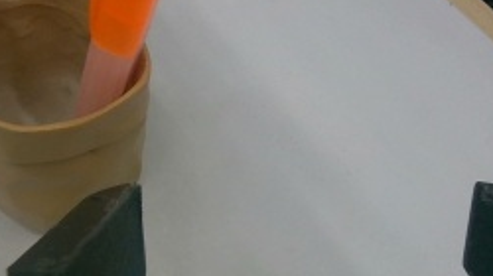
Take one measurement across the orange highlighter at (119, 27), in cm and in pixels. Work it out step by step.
True span ≈ 1.7 cm
Edge pixels: (89, 18), (145, 36)
Apparent span = sqrt((145 - 89)^2 + (36 - 18)^2) = 59 px
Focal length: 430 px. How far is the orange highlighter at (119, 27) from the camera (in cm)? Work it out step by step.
Distance from the camera = focal length * true span / apparent span = 430 * 1.7 / 59 = 12.4 cm
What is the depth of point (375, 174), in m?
0.260
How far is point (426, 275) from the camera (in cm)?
23.4
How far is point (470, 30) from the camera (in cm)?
38.2
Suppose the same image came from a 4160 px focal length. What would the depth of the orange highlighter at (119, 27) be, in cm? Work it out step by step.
Distance from the camera = focal length * true span / apparent span = 4160 * 1.7 / 59 = 119.9 cm
